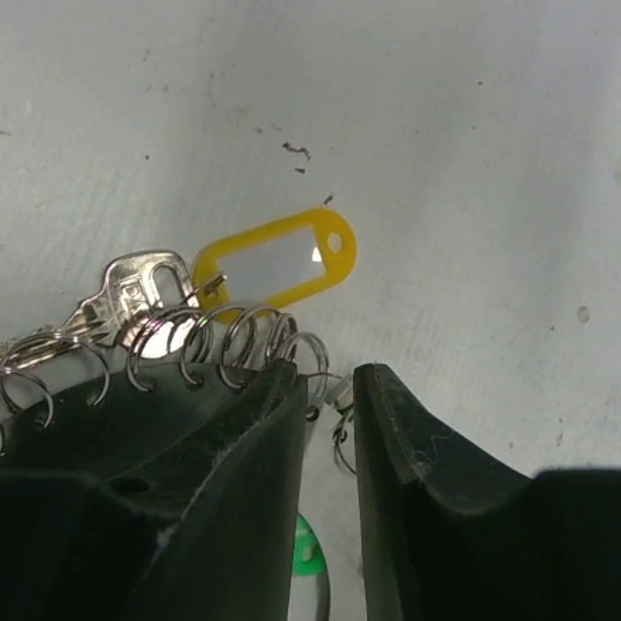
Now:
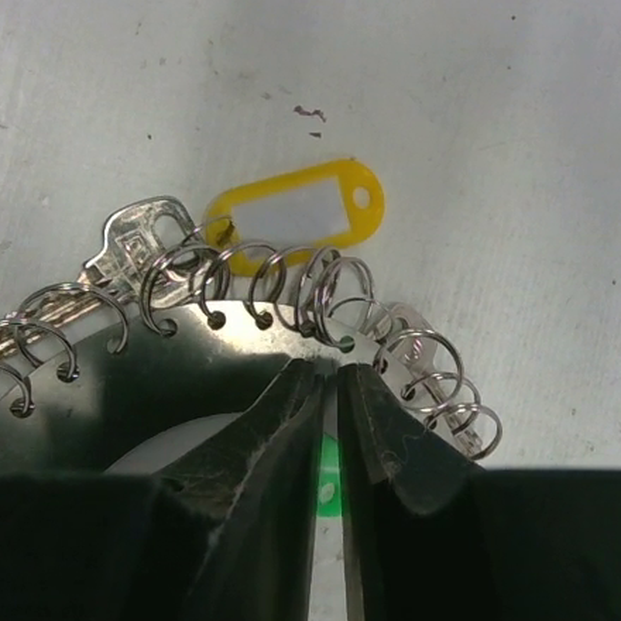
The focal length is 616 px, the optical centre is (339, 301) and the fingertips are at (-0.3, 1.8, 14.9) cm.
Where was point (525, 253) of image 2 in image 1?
[477, 296]
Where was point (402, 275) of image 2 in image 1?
[368, 309]
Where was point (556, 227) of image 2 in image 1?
[506, 275]
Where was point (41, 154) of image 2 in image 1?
[42, 163]
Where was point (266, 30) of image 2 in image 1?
[262, 69]
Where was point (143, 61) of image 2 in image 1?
[147, 86]
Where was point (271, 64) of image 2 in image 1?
[265, 101]
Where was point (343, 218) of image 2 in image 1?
[319, 262]
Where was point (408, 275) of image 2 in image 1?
[373, 309]
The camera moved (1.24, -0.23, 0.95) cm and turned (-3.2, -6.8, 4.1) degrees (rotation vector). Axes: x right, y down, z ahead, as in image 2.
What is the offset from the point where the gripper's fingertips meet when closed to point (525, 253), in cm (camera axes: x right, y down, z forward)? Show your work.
Match in image 1: (477, 296)
Lens distortion: small
Without the rotation = (477, 296) rotated by (3.2, 6.8, -4.1) degrees = (555, 248)
Parallax in x = 555 - 525 = 30 px
Pixels from centre = 555 - 339 = 216 px
Depth = (focal length * move right - pixels from centre * move ahead) / parallax = (616 * 1.24 - 216 * 0.95) / 30 = (763.84 - 205.2) / 30 = 558.64 / 30 = 18.6 cm
Right of the camera = (x - centre x) * depth / focal length = (525 - 339) * 18.6 / 616 = 5.6 cm
Down from the camera = (y - centre y) * depth / focal length = (253 - 301) * 18.6 / 616 = -1.4 cm
Offset = (right, down, depth) - fingertips = (5.6, -1.4, 18.6) - (-0.3, 1.8, 14.9) = (5.9, -3.2, 3.7) cm
Between the fingers? no
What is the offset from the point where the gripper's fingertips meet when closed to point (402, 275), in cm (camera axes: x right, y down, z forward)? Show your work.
Match in image 1: (368, 309)
Lens distortion: small
Without the rotation = (368, 309) rotated by (3.2, 6.8, -4.1) degrees = (441, 270)
Parallax in x = 441 - 402 = 39 px
Pixels from centre = 441 - 339 = 102 px
Depth = (focal length * move right - pixels from centre * move ahead) / parallax = (616 * 1.24 - 102 * 0.95) / 39 = (763.84 - 96.9) / 39 = 666.94 / 39 = 17.1 cm
Right of the camera = (x - centre x) * depth / focal length = (402 - 339) * 17.1 / 616 = 1.7 cm
Down from the camera = (y - centre y) * depth / focal length = (275 - 301) * 17.1 / 616 = -0.7 cm
Offset = (right, down, depth) - fingertips = (1.7, -0.7, 17.1) - (-0.3, 1.8, 14.9) = (2.0, -2.5, 2.2) cm
Between the fingers? no
